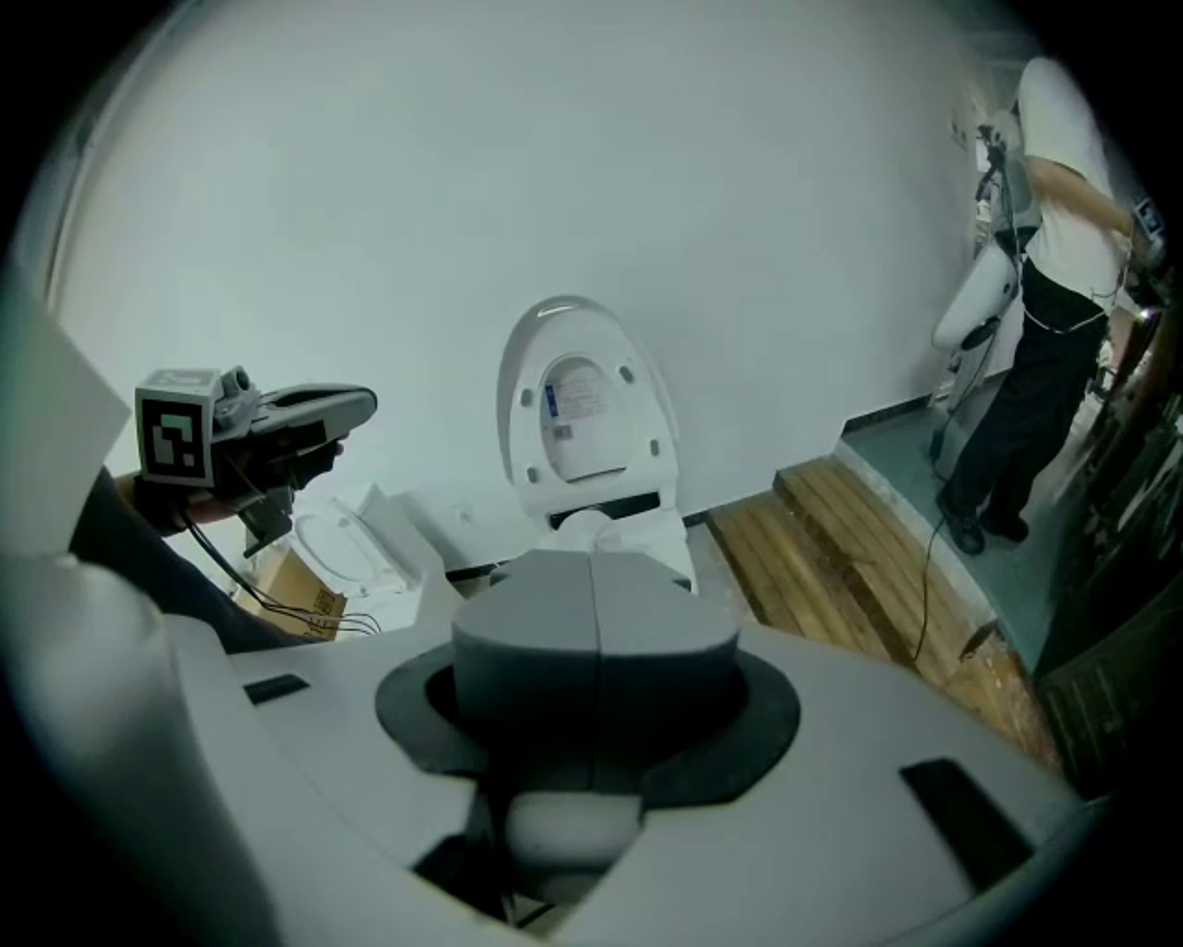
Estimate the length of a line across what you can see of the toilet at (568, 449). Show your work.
Physical size ≈ 42.0 cm
Opposite edges: (503, 458), (678, 436)
Size in the image = √((678 - 503)² + (458 - 436)²) = 176 px
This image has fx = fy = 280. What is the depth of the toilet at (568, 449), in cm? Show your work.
Depth = focal length × physical size / size in the image = 280 × 42.0 / 176 = 66.8 cm
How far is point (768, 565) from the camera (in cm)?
94.5
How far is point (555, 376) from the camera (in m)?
0.640
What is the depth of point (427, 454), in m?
0.812
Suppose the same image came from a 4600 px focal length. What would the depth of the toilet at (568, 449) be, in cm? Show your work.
Depth = focal length × physical size / size in the image = 4600 × 42.0 / 176 = 1097.7 cm
